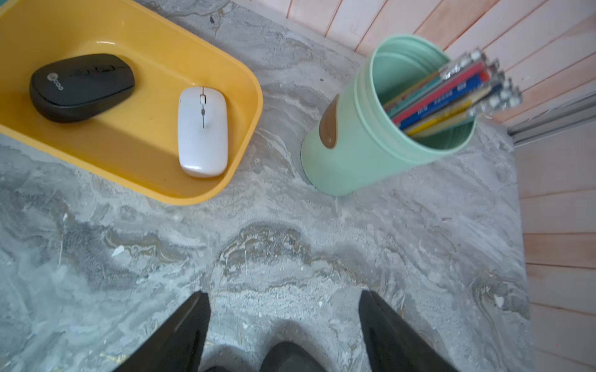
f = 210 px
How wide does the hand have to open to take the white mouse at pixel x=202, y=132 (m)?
approx. 0.056 metres
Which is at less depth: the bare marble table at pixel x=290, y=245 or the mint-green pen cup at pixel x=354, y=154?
the mint-green pen cup
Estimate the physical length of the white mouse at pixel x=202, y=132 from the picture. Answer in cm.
approx. 11.0 centimetres
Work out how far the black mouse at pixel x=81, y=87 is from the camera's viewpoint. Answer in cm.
approx. 22.0 centimetres
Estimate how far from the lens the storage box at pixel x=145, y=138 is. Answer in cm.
approx. 25.4 centimetres
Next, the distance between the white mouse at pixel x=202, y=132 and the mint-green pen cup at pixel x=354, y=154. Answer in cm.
approx. 17.5 centimetres
